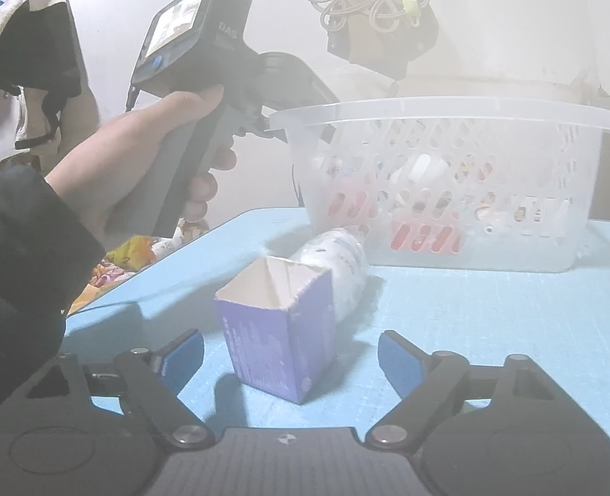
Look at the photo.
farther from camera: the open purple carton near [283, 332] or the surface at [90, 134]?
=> the surface at [90, 134]
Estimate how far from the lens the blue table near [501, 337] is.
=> 16.5 centimeters
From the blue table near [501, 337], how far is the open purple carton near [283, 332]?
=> 12.9 centimeters
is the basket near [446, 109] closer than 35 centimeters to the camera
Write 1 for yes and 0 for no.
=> 1
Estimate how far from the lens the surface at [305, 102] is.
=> 23.8 centimeters
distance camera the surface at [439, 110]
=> 19.4 centimeters
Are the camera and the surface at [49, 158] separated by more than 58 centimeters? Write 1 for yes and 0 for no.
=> 1
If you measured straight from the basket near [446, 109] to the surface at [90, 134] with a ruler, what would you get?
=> 120.3 centimeters
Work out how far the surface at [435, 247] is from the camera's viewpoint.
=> 24.9 centimeters
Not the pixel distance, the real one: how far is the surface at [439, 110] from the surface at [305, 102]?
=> 9.9 centimeters
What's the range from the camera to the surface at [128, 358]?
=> 8.5 centimeters
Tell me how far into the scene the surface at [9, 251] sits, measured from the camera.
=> 11.8 centimeters
